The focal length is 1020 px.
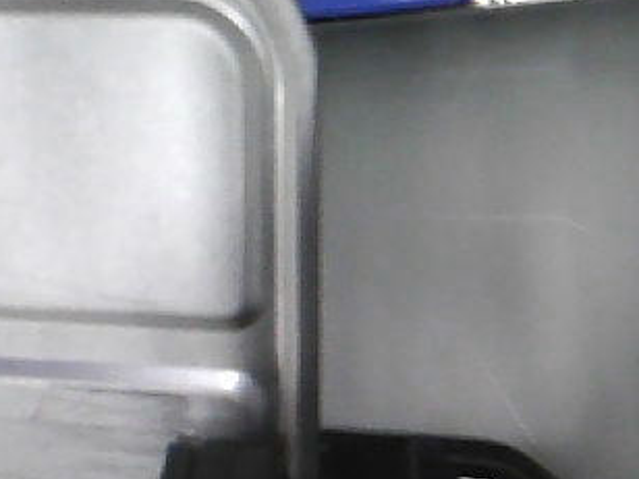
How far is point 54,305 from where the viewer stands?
0.138 m

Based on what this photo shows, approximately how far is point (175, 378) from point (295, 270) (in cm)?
2.2

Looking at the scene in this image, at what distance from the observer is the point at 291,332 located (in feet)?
0.428

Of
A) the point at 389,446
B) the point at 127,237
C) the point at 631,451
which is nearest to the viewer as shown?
the point at 389,446

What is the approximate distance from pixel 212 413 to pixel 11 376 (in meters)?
0.031

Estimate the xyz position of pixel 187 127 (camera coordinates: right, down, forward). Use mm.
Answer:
(-17, -15, 131)

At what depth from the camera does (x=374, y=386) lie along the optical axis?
1.024m

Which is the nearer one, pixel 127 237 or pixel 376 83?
pixel 127 237

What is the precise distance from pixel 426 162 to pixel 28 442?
0.830 m

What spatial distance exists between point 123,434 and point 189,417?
0.037 feet

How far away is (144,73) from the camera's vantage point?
130 mm

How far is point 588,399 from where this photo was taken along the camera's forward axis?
2.968 ft

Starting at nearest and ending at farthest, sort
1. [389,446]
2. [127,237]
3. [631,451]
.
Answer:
[389,446], [127,237], [631,451]

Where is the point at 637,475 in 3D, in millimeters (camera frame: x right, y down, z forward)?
(280, 209, 915)

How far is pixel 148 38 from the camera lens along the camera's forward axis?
0.129 meters

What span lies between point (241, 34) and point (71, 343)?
0.048m

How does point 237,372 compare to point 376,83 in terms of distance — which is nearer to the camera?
point 237,372

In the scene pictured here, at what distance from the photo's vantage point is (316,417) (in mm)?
129

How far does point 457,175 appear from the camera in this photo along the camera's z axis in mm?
930

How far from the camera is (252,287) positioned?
0.436ft

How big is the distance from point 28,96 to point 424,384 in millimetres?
847

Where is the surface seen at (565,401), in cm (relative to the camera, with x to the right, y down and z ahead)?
(21.5, 14.2, 90.5)
